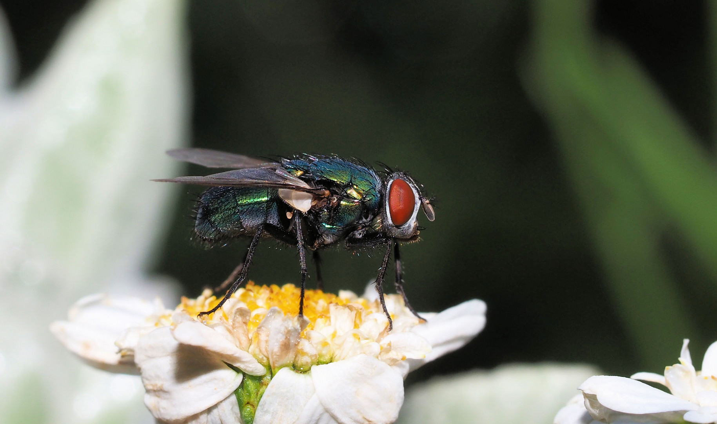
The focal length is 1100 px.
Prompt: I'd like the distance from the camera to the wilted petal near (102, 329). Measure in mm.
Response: Approximately 41mm.

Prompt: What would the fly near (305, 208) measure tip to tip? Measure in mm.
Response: Approximately 12mm.

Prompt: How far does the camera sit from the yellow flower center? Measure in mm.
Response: Approximately 41mm.

